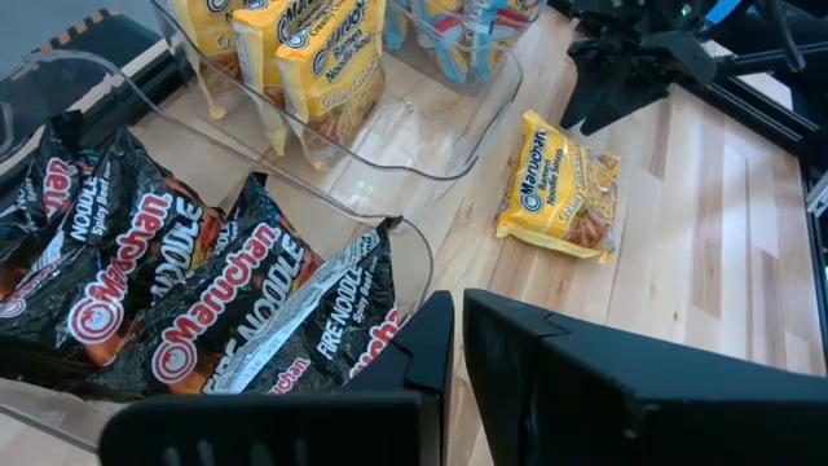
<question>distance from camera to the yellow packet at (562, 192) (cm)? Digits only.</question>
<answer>41.4</answer>
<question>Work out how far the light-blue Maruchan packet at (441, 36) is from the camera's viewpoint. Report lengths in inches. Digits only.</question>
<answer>17.6</answer>
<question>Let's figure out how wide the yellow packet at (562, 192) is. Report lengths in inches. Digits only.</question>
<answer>4.3</answer>
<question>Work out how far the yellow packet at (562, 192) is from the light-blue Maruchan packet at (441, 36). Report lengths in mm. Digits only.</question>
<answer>209</answer>
